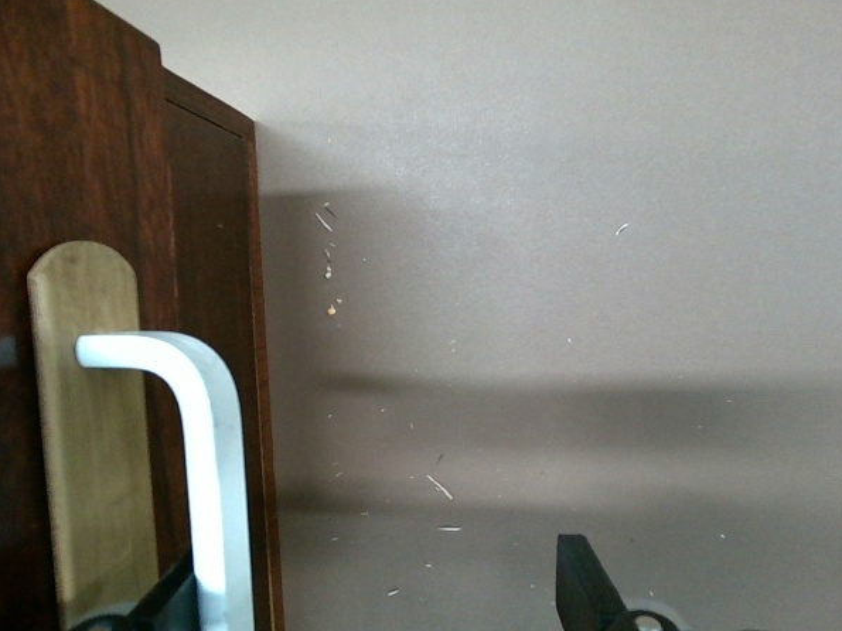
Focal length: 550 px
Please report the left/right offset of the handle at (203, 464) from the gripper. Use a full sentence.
Lining my fingers up with the handle at (203, 464) takes a sideways move of 39 millimetres left.
